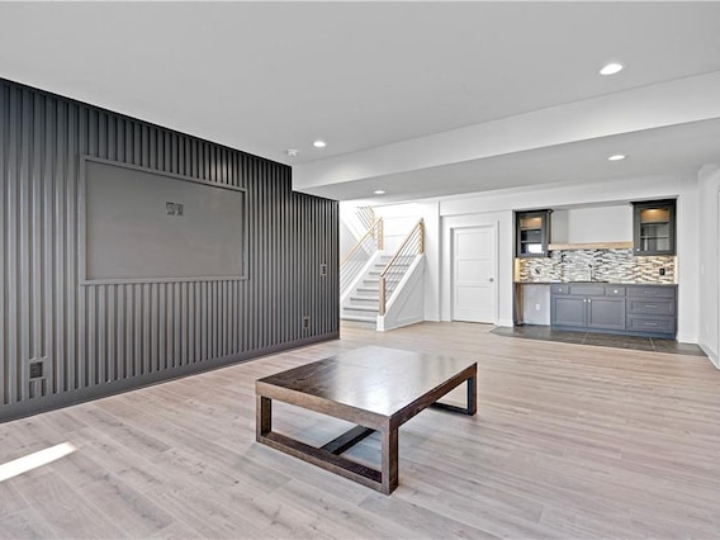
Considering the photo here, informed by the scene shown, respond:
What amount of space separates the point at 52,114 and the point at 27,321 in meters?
1.70

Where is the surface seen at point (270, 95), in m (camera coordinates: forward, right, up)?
(3.35, -0.74, 1.43)

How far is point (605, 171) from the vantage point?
460 centimetres

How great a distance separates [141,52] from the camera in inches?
104

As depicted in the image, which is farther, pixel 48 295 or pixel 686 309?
pixel 686 309

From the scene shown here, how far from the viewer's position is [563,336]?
6792 millimetres

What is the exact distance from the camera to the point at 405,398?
7.81 feet

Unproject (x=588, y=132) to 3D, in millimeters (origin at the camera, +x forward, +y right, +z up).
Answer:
(3407, 1911, 1149)

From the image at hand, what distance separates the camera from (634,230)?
7.05 metres

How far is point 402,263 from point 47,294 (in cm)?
688

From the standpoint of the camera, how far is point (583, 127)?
11.2 ft

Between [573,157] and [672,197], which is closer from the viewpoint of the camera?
[573,157]

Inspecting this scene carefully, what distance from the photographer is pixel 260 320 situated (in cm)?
532

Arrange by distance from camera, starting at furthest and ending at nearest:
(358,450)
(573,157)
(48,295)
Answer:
(573,157) > (48,295) > (358,450)

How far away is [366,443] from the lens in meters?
2.75

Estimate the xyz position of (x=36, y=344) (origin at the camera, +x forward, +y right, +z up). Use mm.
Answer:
(3251, -2594, -594)

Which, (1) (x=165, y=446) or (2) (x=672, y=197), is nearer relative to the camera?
(1) (x=165, y=446)

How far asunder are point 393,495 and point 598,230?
7.32 metres

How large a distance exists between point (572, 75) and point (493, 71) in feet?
1.96

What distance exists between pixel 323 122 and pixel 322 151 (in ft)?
3.13

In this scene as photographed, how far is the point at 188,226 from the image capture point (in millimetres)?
4455

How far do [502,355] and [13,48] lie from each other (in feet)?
18.3

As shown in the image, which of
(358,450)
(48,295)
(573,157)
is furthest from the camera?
(573,157)
